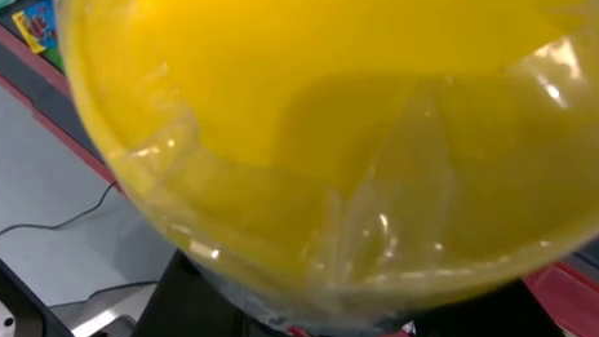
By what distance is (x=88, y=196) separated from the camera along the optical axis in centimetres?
124.3

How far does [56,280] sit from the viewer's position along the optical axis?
116.9cm

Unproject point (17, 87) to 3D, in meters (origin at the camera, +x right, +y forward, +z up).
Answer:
(-0.904, 1.328, 0.261)

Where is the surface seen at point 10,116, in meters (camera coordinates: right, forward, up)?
(-0.941, 1.352, 0.168)

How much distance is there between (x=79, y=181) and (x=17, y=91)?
38.3cm

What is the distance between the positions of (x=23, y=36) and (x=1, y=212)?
63.3 cm

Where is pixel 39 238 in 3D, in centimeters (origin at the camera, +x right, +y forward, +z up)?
(-75.8, 121.4, -20.3)

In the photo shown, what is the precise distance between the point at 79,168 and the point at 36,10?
0.539 metres

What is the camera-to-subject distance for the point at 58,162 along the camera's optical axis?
1.286m

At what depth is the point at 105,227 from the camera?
1213 mm

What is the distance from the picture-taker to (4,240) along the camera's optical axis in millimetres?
1218

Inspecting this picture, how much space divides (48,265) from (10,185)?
0.292 meters

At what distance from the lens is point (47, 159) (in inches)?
50.87

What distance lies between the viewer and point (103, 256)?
1.184 m

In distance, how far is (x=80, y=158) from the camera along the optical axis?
1.264 metres

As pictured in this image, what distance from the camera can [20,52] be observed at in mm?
901
